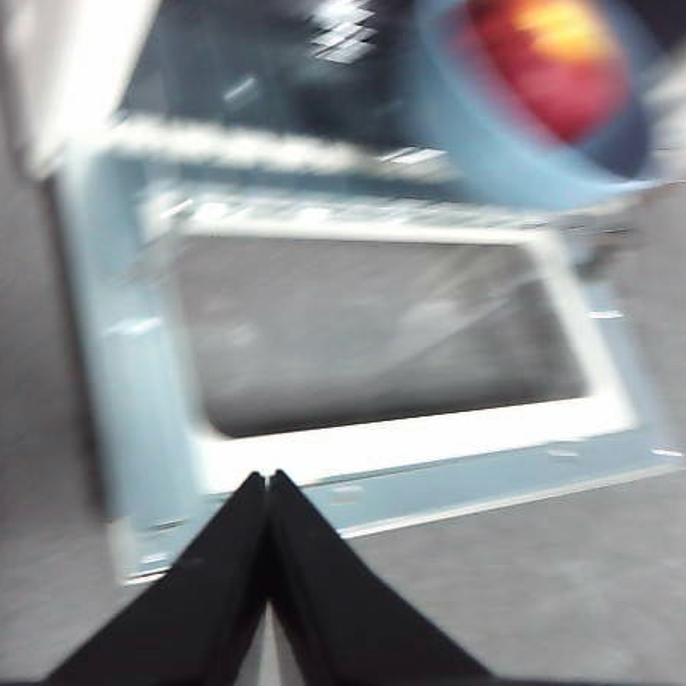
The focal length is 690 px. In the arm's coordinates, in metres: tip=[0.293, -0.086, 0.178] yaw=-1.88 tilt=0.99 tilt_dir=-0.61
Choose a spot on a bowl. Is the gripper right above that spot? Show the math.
Bowl: at (447, 127)
Spot straight below the gripper: (94, 625)
Gap right in the image: about 0.121 m
Gap up in the image: about 0.211 m
Image right, in the arm's axes = (cos(yaw), sin(yaw)) = (cos(-1.88), sin(-1.88)) = (-0.304, -0.953)
Image up, in the arm's axes = (-sin(yaw), cos(yaw)) = (0.953, -0.304)
Move = gap right * image right + gap up * image up = 0.121 * (-0.304, -0.953) + 0.211 * (0.953, -0.304) = (0.164, -0.179) m
Goal = tip + move = (0.293, -0.086) + (0.164, -0.179) = (0.457, -0.265) m
Length of the move = sqrt(0.164^2 + (-0.179)^2) = 0.243 m
Lined up (within 0.02 m)? 0.243 >= 0.02, so no
